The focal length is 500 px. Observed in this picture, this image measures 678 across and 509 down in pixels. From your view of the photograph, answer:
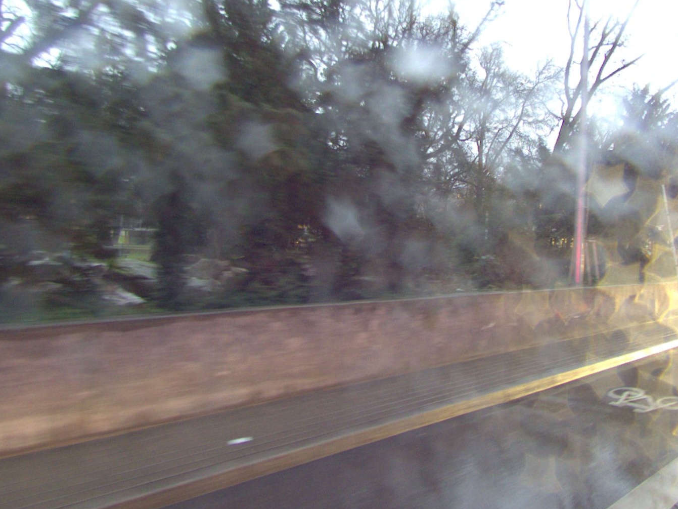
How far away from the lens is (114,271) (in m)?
12.3

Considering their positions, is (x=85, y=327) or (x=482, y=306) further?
(x=482, y=306)

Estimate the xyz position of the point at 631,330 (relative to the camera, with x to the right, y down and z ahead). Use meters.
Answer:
(5.30, 1.32, 8.79)

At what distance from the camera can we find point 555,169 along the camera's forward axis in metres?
16.8

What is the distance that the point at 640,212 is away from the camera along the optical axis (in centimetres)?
1514

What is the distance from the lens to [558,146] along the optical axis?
16927 mm

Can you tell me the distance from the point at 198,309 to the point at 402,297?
322 cm

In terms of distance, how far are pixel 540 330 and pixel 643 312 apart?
12.5ft

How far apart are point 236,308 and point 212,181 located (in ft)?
4.84

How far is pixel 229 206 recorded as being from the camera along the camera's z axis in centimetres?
603

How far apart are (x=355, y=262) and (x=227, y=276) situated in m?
1.69

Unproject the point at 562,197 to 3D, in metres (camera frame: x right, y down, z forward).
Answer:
(7.63, -1.89, 16.71)

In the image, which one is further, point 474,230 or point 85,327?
point 474,230

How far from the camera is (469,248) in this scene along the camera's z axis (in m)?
13.9

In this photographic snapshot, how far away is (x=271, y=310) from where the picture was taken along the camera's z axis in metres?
6.20

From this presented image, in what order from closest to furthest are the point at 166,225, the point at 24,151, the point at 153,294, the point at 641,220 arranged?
the point at 24,151 < the point at 153,294 < the point at 166,225 < the point at 641,220

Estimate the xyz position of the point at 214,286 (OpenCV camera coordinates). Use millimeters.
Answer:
(-1467, 363, 6049)

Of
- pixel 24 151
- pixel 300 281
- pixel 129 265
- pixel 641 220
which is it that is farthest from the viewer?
pixel 641 220

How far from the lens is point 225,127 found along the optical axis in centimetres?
590

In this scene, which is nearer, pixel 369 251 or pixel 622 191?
pixel 369 251

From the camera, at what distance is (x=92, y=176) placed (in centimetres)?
892

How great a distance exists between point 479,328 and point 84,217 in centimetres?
538

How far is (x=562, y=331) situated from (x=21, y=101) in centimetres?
782
